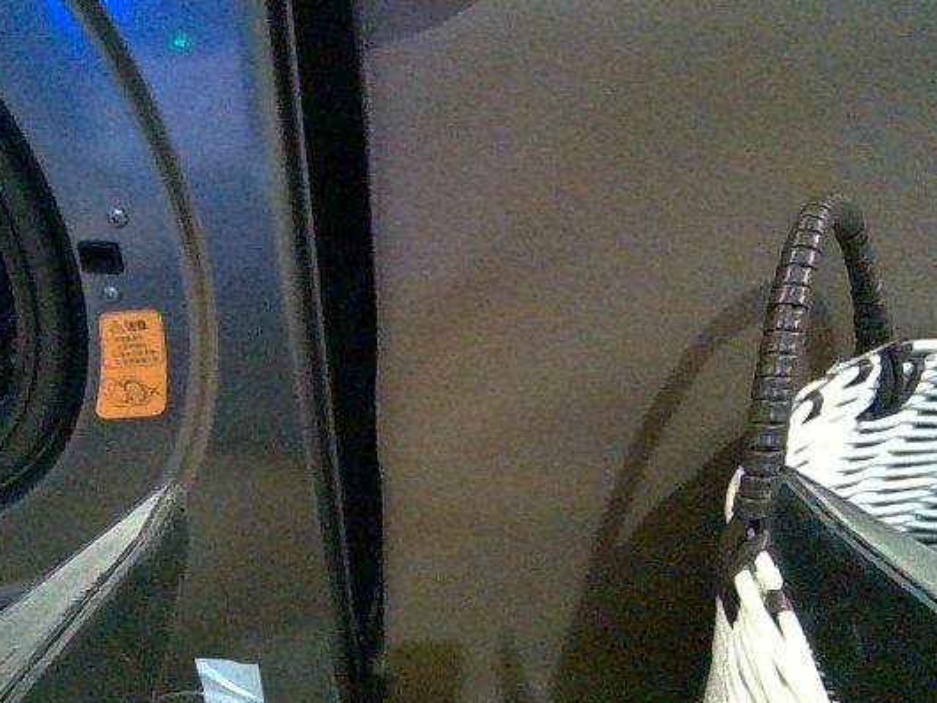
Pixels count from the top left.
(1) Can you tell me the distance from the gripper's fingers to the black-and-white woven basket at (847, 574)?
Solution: 1.9 in.
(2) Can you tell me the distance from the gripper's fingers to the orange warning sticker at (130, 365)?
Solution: 11.1 in.
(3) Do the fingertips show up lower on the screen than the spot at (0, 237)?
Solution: Yes.
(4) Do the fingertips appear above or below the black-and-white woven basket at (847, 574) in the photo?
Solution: Above.
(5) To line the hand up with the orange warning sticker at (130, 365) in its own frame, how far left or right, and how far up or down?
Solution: 5.6 in left / 4.5 in down.
